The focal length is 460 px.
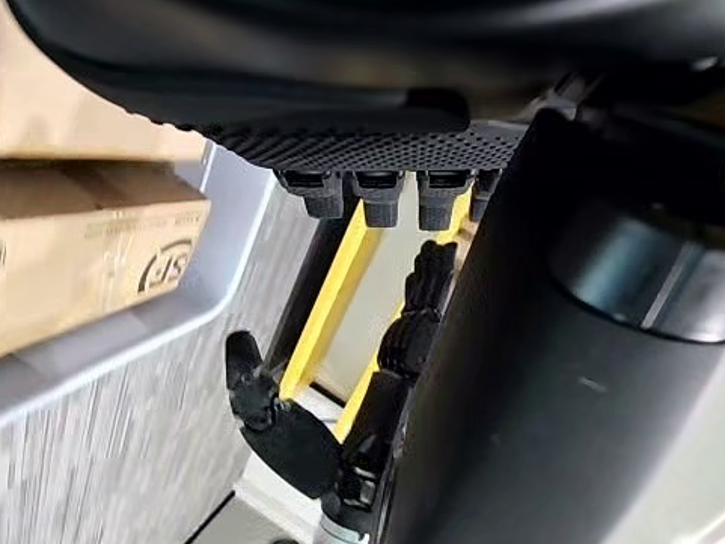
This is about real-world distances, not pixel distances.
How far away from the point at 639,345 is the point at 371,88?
43 millimetres

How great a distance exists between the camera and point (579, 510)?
66 mm

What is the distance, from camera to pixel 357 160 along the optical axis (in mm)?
97

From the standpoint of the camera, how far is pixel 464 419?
68mm

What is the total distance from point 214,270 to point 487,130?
610mm

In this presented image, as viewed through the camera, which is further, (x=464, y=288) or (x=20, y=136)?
(x=20, y=136)

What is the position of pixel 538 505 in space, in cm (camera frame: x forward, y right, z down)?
(6.8, 2.7, 3.6)

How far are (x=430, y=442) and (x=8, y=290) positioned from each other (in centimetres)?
46.1

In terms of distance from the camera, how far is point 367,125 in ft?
0.206

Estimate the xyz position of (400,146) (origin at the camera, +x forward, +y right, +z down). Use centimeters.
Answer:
(8.3, 0.7, -2.3)

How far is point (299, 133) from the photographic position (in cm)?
7.7

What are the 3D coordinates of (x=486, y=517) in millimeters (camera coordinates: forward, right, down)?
(74, 20, 40)

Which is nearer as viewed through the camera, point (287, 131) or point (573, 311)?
point (573, 311)

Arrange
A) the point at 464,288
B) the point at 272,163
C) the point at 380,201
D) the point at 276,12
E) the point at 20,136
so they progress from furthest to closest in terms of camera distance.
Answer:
1. the point at 20,136
2. the point at 380,201
3. the point at 272,163
4. the point at 464,288
5. the point at 276,12

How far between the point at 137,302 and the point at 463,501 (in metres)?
0.562

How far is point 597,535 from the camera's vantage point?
0.229ft

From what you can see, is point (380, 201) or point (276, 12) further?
point (380, 201)

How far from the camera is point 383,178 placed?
136mm

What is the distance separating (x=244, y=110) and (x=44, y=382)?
499mm

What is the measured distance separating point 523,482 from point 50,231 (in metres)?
0.467

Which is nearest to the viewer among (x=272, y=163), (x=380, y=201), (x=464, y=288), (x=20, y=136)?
(x=464, y=288)

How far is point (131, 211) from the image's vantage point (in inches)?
19.07

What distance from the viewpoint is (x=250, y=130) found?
0.074 meters
